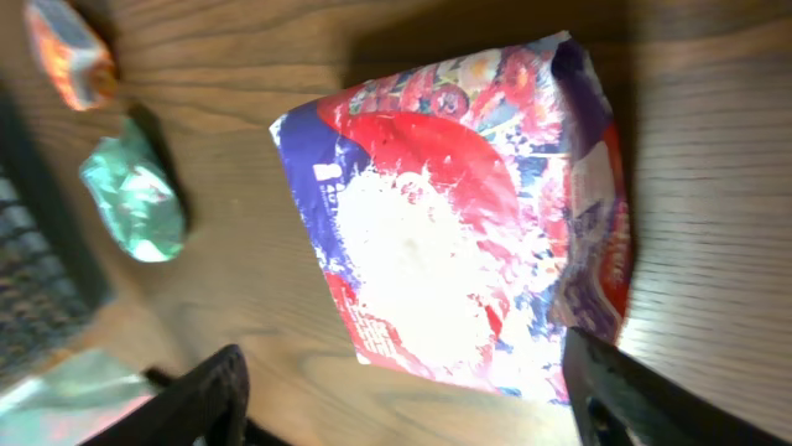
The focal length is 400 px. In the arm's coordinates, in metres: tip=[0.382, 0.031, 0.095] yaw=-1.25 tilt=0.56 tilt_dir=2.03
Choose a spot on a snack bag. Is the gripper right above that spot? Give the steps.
Snack bag: at (470, 211)
Where the gripper would land: (475, 263)
Error right in the picture: about -0.004 m
Error up in the picture: about 0.018 m
Picture right, in the arm's axes = (cos(yaw), sin(yaw)) = (cos(-1.25), sin(-1.25)) = (0.315, -0.949)
Picture up, in the arm's axes = (-sin(yaw), cos(yaw)) = (0.949, 0.315)
Move = error right * picture right + error up * picture up = -0.004 * (0.315, -0.949) + 0.018 * (0.949, 0.315) = (0.016, 0.009) m
New position = tip + move = (0.382, 0.031) + (0.016, 0.009) = (0.398, 0.040) m
Length of the move = sqrt(0.016^2 + 0.009^2) = 0.018 m
Lined up (within 0.02 m)? 0.018 < 0.02, so yes
